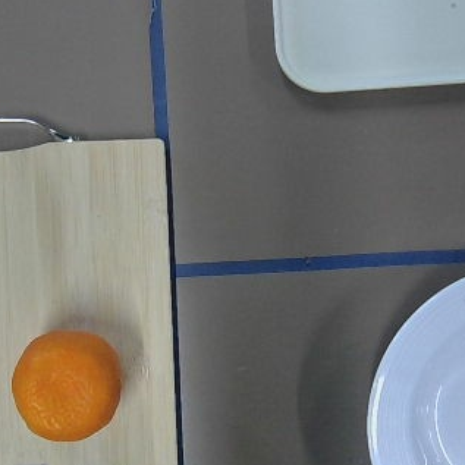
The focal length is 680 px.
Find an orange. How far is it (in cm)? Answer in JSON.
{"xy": [66, 374], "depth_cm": 42.7}
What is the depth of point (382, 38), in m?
0.478
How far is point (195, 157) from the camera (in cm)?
48.7
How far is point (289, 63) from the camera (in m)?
0.478
